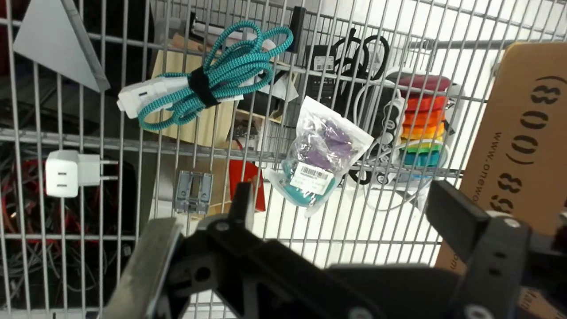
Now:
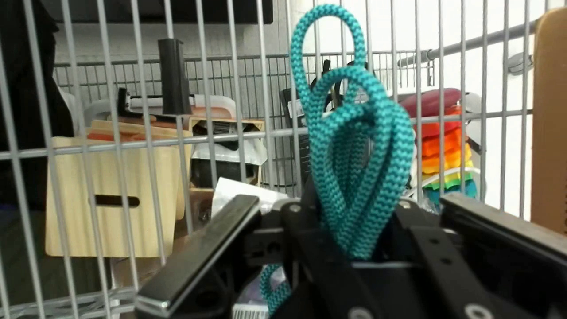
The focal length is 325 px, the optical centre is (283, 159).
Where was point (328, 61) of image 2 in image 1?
[353, 29]
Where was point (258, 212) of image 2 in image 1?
moved
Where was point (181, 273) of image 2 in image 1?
on the gripper
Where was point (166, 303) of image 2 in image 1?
on the gripper
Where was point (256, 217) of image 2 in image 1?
on the gripper
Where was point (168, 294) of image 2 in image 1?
on the gripper
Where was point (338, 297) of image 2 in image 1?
on the gripper
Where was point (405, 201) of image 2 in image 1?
moved
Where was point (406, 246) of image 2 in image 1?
on the gripper
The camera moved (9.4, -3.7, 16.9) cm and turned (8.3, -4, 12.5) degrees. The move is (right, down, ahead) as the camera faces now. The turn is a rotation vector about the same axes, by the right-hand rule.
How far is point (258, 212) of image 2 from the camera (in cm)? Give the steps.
Match in image 1: it moved, so can't triangulate
Depth by eye ≈ 12.4 cm
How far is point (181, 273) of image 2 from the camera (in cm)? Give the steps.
Match in image 1: it moves with the camera, so can't triangulate
Depth by eye ≈ 8.8 cm
